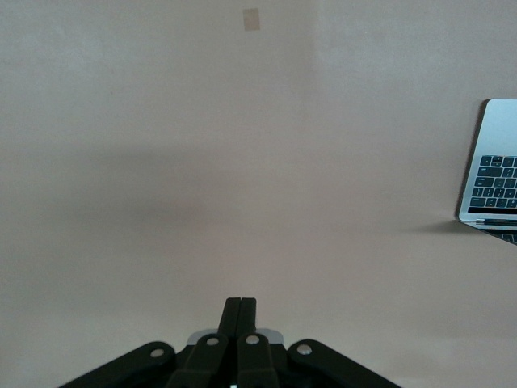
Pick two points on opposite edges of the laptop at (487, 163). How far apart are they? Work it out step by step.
Actual size ≈ 23.2 cm
Edge pixels: (487, 101), (487, 232)
Size in the image = 232 - 101 = 131 px
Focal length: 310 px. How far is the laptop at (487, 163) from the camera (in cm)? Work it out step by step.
Distance from the camera = focal length × actual size / size in the image = 310 × 23.2 / 131 = 54.9 cm
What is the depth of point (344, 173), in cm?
54.2
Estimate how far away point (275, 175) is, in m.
0.545
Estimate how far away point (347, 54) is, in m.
0.484
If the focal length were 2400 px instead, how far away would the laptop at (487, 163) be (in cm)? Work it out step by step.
Distance from the camera = focal length × actual size / size in the image = 2400 × 23.2 / 131 = 425.0 cm
